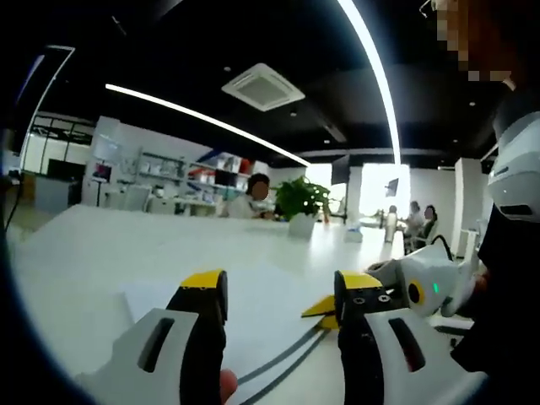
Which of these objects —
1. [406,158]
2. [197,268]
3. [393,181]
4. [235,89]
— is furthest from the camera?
[406,158]

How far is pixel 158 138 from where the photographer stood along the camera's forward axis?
162.02 inches

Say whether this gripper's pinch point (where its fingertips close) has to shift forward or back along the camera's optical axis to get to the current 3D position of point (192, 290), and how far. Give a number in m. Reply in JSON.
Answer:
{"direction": "back", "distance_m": 0.045}

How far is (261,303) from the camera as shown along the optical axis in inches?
8.99

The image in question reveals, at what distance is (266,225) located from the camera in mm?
1247

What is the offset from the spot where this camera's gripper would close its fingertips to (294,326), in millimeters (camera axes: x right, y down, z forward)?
(22, 106, 50)

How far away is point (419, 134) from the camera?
309.5cm

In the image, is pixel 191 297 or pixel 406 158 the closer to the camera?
pixel 191 297

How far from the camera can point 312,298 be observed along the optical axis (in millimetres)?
257

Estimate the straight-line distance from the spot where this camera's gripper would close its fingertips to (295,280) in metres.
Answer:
0.249

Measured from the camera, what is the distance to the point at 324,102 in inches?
111.67

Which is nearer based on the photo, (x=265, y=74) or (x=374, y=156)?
(x=265, y=74)

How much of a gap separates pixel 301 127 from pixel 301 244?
3868 mm

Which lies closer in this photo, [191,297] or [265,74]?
[191,297]

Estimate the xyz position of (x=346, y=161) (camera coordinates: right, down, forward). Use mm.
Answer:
(871, -463, 2161)

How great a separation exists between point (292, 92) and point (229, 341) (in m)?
2.701

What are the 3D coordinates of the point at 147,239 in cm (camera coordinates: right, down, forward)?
(-40.5, 12.9, 43.0)

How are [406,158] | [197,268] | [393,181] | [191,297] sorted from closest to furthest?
[191,297] < [197,268] < [393,181] < [406,158]

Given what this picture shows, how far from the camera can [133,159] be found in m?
3.600

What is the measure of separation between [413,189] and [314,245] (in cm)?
557.3

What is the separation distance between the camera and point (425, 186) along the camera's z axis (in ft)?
13.876

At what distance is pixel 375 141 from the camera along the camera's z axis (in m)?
4.130

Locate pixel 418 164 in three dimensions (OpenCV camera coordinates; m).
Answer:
(4.548, -1.056, 4.418)

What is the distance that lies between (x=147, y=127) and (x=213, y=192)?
2.979 m

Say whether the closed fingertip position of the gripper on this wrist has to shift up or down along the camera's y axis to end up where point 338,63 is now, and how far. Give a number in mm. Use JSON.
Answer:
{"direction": "up", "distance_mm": 1821}

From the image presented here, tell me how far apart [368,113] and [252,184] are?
9.046 feet

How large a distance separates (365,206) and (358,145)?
1.952 m
